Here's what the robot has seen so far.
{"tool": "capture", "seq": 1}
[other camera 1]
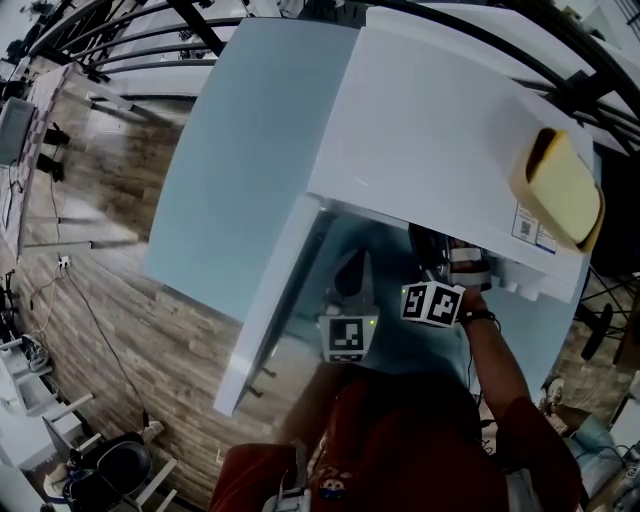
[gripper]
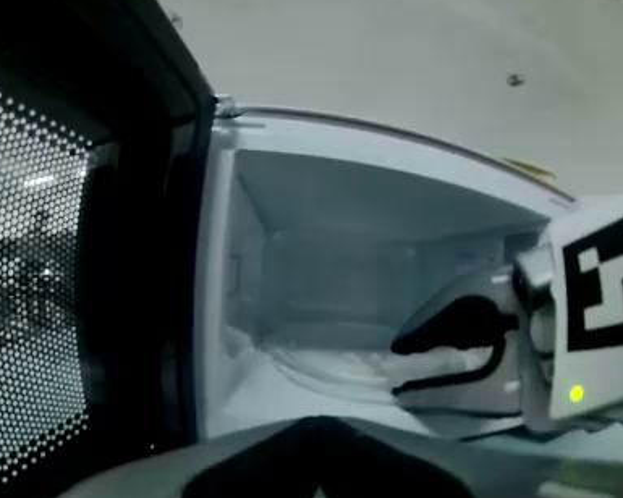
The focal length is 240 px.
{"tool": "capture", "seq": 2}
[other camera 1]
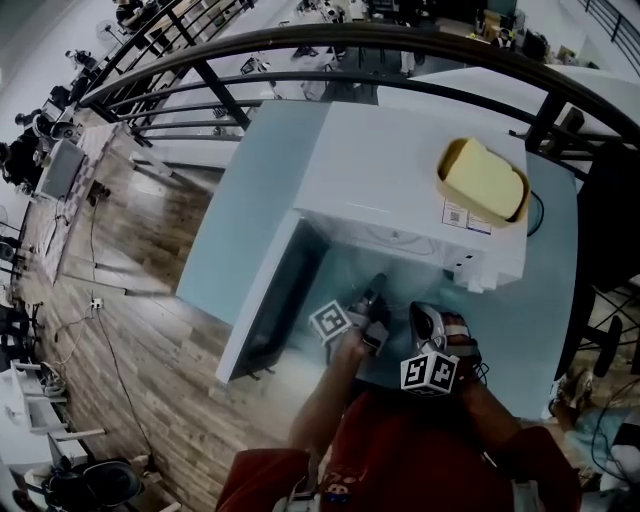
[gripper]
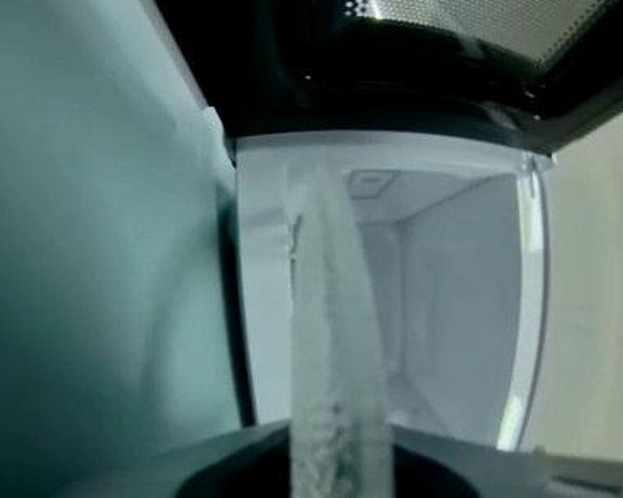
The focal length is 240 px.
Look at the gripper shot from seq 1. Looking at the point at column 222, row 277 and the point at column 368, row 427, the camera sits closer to the point at column 368, row 427.
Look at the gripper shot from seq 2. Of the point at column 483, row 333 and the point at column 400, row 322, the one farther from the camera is the point at column 400, row 322.
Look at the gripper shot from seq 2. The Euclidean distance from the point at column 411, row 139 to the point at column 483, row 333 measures 16.8 cm.
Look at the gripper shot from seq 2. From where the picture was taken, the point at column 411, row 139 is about 16.4 cm away.
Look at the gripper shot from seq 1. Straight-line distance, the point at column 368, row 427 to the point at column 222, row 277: 11.4 cm.
